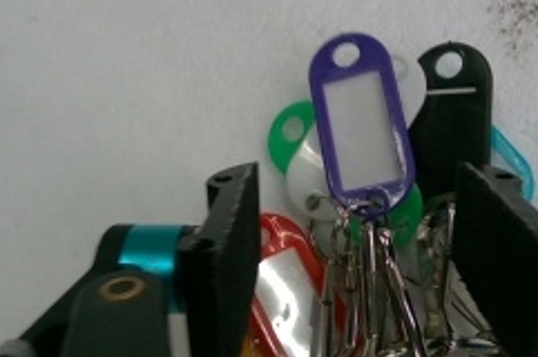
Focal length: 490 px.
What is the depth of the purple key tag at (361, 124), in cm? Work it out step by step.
Physical size ≈ 2.1 cm
Edge pixels: (319, 134), (402, 116)
Apparent size = sqrt((402 - 319)^2 + (134 - 116)^2) = 85 px
Distance = focal length * physical size / apparent size = 490 * 2.1 / 85 = 12.1 cm
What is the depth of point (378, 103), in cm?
12.2
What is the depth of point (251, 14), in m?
0.15
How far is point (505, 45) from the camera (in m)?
0.14
